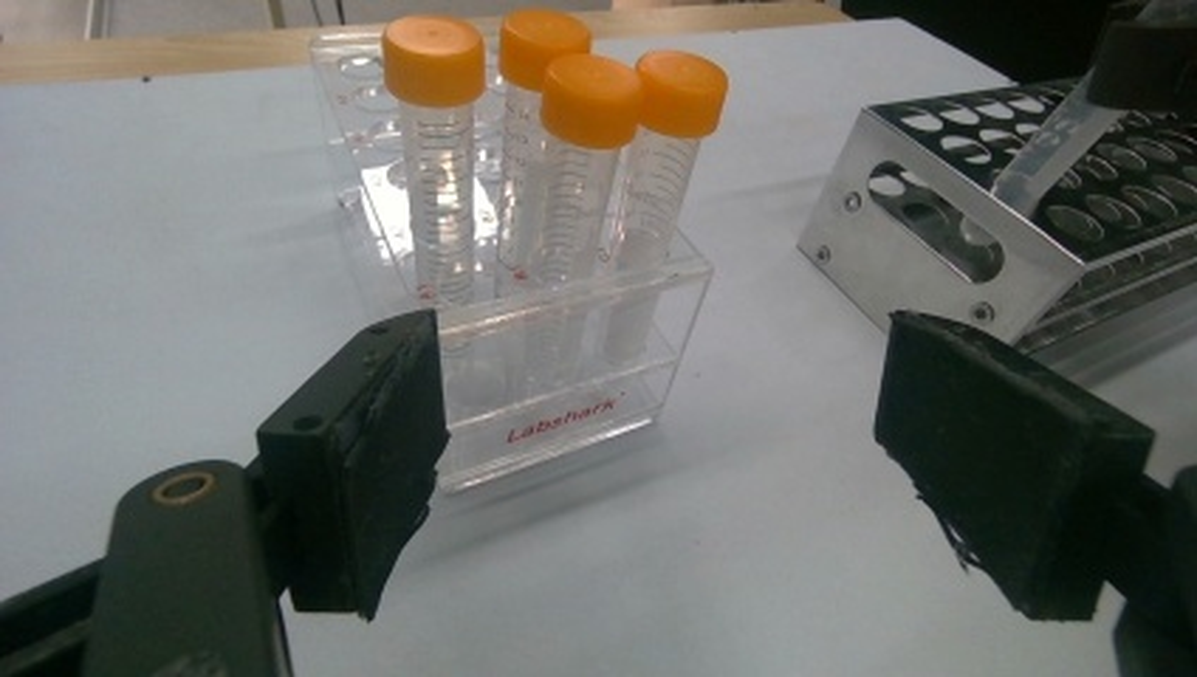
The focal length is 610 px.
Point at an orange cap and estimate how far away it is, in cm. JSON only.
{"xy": [433, 57], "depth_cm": 12.1}
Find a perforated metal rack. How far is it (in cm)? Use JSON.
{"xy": [1037, 275], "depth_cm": 20.5}
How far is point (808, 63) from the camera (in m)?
0.459
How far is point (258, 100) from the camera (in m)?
0.323
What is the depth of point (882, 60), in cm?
48.7
